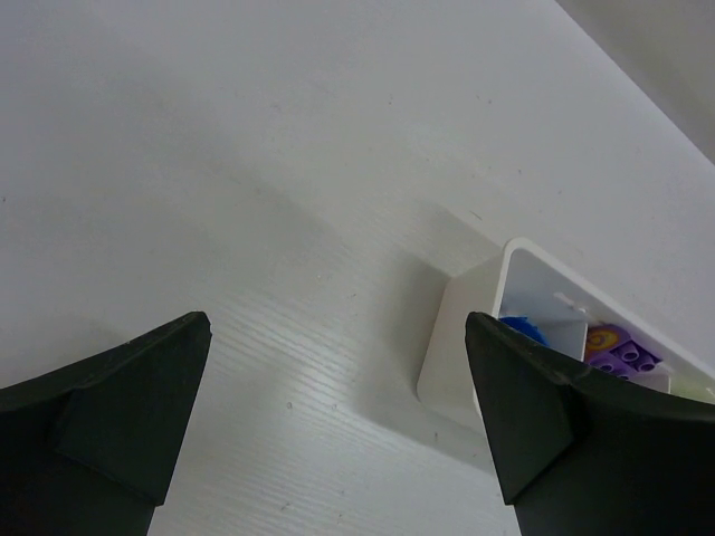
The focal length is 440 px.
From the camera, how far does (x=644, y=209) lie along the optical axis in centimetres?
40.5

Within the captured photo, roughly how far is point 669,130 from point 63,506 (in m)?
0.58

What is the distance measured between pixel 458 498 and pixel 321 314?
13.1 centimetres

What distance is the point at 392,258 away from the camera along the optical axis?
0.855ft

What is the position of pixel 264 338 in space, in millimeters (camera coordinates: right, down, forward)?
(-47, 32, 215)

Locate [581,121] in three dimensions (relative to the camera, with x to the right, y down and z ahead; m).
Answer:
(0.199, -0.138, 0.390)

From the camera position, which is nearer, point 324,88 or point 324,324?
point 324,324

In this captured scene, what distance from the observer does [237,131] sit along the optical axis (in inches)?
9.16

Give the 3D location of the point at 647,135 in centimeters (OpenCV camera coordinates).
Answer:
(29.4, -14.2, 44.1)

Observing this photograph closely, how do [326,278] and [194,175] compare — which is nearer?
[194,175]

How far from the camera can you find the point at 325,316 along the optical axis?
23.2 centimetres

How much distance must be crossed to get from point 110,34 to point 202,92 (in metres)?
0.05

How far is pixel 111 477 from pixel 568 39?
488mm

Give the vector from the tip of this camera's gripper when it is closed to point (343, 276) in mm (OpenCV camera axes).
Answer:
(-3, -15, 93)

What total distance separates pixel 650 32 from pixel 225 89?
44.3 cm

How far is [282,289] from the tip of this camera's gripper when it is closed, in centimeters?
8.3

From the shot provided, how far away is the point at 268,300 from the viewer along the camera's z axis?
0.22 meters

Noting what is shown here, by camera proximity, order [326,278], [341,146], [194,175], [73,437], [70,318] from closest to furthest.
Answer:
[73,437]
[70,318]
[194,175]
[326,278]
[341,146]

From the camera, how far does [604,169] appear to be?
15.36 inches

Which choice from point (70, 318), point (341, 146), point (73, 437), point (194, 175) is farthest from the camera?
point (341, 146)

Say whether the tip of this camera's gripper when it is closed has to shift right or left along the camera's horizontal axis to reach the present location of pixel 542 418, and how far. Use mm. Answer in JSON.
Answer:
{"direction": "right", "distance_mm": 44}

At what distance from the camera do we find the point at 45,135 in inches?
7.49

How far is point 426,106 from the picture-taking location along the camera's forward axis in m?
0.30

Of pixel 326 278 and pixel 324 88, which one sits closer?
pixel 326 278

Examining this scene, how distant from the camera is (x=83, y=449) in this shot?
8.0 centimetres

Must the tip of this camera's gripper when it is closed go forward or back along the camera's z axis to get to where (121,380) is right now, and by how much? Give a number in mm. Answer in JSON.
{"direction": "back", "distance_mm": 57}

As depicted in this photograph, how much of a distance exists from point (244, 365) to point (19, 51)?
17.3cm
